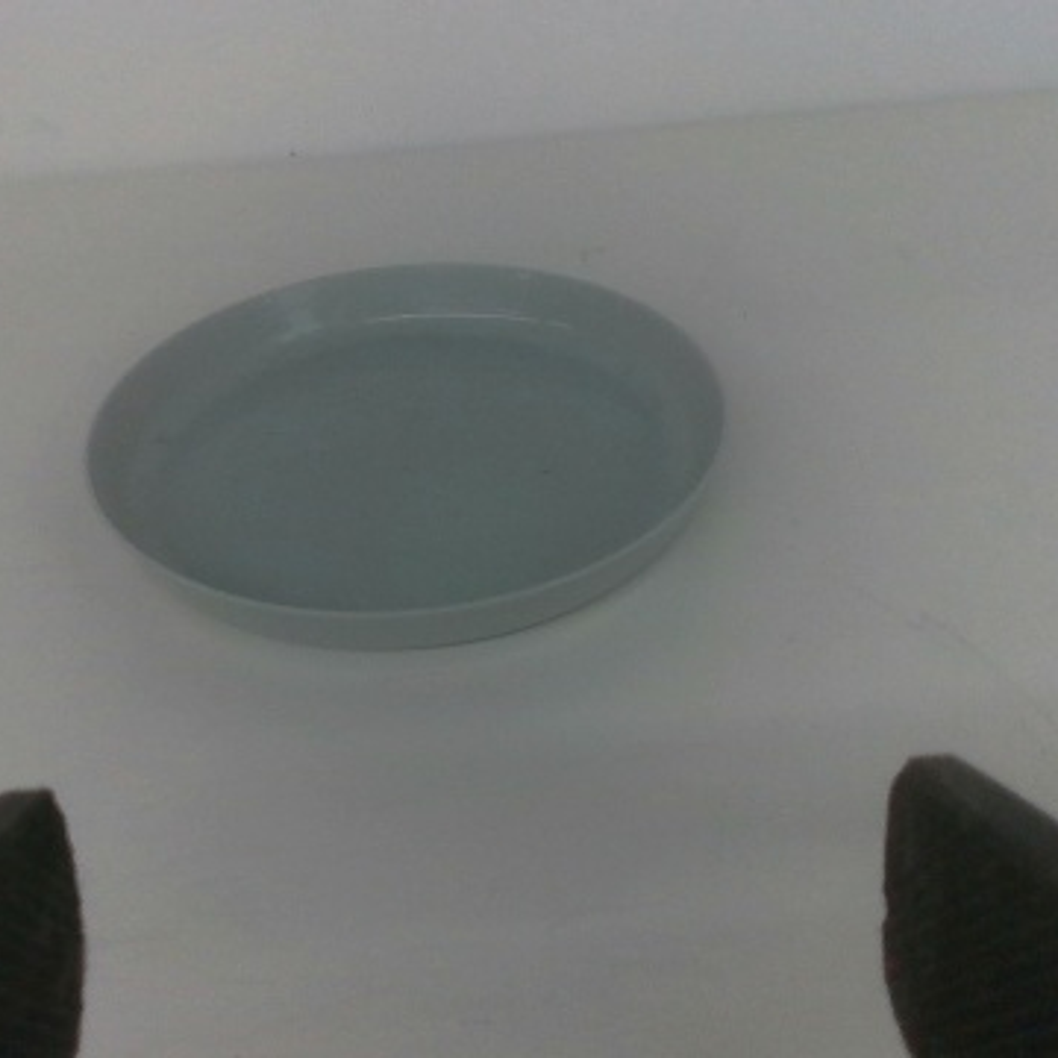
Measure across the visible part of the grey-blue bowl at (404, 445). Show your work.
True span: about 18.2 cm
Edge pixels: (89, 456), (715, 456)
Span in pixels = 715 - 89 = 626 px
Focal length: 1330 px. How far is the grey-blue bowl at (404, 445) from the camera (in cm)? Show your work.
Distance = focal length * true span / span in pixels = 1330 * 18.2 / 626 = 38.7 cm
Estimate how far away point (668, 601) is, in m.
0.344
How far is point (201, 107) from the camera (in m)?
0.591
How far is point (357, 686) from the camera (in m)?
0.325
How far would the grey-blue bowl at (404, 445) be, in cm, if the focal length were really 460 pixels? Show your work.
Distance = focal length * true span / span in pixels = 460 * 18.2 / 626 = 13.4 cm
